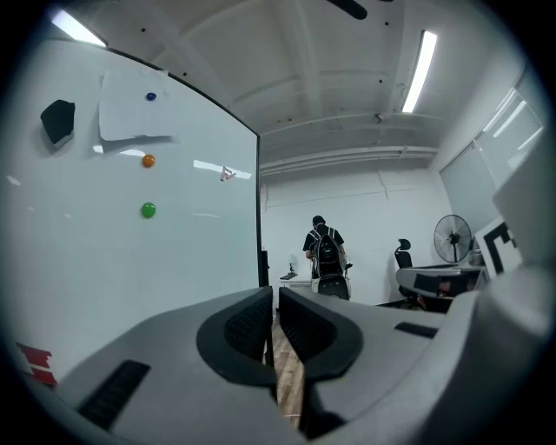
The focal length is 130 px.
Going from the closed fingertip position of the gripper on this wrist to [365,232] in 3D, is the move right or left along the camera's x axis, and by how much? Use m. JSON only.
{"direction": "right", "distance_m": 1.644}

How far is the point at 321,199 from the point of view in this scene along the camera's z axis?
103.73 inches

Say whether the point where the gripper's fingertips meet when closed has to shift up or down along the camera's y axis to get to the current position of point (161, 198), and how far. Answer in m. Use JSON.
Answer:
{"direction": "up", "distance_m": 0.108}

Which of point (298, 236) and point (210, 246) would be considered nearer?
point (210, 246)

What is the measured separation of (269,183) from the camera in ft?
10.160

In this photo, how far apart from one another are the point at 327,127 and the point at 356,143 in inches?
29.13

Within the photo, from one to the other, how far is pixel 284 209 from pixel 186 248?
2608 mm

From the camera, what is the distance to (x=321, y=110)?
217.1cm

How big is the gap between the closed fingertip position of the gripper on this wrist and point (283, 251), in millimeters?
2556

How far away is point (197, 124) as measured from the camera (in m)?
0.334

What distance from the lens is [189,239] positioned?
11.26 inches

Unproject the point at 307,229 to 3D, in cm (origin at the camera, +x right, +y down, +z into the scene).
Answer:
(58.4, 15.6, 257.4)

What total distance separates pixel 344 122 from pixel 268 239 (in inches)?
114.89

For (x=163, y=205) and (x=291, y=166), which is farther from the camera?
(x=291, y=166)

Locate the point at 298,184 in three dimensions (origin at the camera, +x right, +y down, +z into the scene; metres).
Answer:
(0.464, -0.848, 2.877)

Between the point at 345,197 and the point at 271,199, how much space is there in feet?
5.270

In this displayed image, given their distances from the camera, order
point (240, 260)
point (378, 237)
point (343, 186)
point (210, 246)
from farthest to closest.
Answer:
1. point (343, 186)
2. point (378, 237)
3. point (240, 260)
4. point (210, 246)

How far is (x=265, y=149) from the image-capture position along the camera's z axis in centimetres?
290.8

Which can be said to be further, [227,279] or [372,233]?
[372,233]

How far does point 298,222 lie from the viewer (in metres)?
2.669

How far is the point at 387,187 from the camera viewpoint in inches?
87.53

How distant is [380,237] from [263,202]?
256.8 cm

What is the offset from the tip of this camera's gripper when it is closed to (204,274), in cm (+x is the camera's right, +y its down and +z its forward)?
(-19.6, 8.1, 18.8)

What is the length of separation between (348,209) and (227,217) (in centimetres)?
256.0

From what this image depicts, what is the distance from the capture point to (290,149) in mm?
2891

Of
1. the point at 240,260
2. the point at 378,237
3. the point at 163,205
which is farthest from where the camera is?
the point at 378,237

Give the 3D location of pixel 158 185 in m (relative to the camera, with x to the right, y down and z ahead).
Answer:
(-0.278, -0.085, 0.237)
